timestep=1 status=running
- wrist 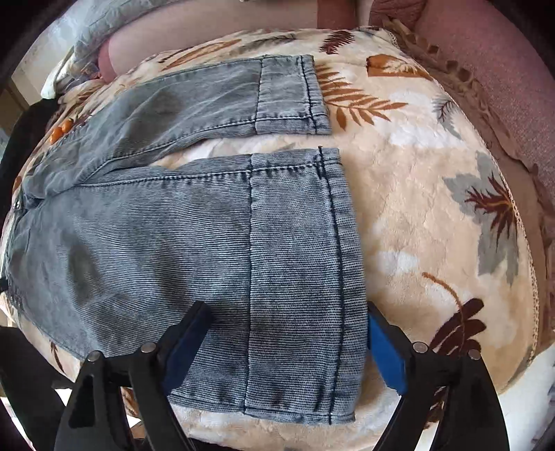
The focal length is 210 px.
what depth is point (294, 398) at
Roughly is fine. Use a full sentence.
From where the picture was taken, point (294, 398) is about 4 inches away.

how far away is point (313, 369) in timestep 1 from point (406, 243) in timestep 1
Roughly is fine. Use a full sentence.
The 3D distance between point (406, 243) in timestep 1 and point (313, 369) in timestep 1 comes to 4 inches.

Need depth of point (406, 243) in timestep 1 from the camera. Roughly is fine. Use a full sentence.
Point (406, 243) in timestep 1 has a depth from the camera of 5 inches.

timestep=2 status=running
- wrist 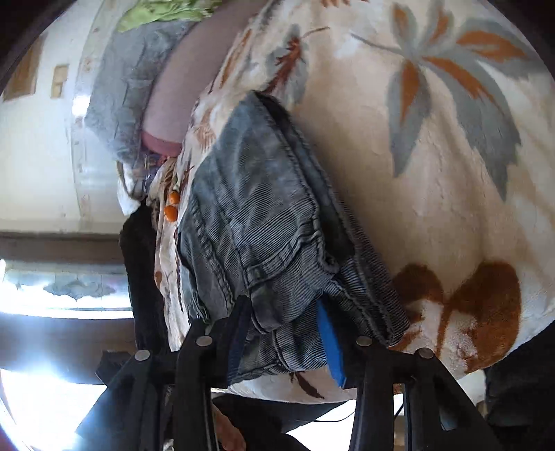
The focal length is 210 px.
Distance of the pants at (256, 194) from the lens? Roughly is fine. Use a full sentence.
The pants at (256, 194) have a depth from the camera of 5 inches.

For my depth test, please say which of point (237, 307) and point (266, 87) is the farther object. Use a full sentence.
Of point (237, 307) and point (266, 87), the camera is farther from point (266, 87).

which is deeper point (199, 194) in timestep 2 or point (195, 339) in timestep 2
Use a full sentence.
Ranking point (199, 194) in timestep 2 and point (195, 339) in timestep 2 by depth, the farther comes out as point (199, 194) in timestep 2.

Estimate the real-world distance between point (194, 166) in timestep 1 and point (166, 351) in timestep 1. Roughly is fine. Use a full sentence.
Between point (194, 166) in timestep 1 and point (166, 351) in timestep 1, the distance is 5 inches.

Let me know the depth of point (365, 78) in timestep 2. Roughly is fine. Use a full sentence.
Along the camera's viewing axis, point (365, 78) in timestep 2 is 4 inches out.

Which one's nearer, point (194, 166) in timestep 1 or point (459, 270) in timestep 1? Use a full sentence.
Between point (194, 166) in timestep 1 and point (459, 270) in timestep 1, the one that comes first in depth is point (459, 270) in timestep 1.

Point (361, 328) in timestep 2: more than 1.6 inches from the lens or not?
yes

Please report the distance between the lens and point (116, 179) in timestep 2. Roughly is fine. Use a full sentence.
From the look of it, point (116, 179) in timestep 2 is 37 inches from the camera.

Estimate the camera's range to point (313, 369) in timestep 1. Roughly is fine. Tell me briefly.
Point (313, 369) in timestep 1 is at a depth of 4 inches.

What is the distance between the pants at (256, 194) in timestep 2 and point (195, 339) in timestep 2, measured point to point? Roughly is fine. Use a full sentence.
From the pants at (256, 194) in timestep 2 to point (195, 339) in timestep 2 it is 4 inches.

